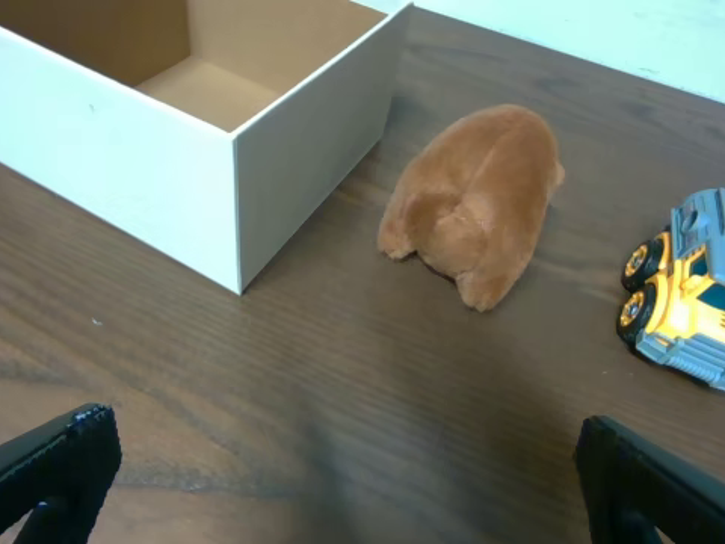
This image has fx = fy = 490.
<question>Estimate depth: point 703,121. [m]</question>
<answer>~0.484 metres</answer>
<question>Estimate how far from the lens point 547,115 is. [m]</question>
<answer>~0.442 metres</answer>
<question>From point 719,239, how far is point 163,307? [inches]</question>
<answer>~11.3 inches</answer>
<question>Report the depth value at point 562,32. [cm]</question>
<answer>~52.5 centimetres</answer>
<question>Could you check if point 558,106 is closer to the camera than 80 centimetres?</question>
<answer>Yes</answer>
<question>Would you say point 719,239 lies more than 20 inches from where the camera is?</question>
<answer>No</answer>
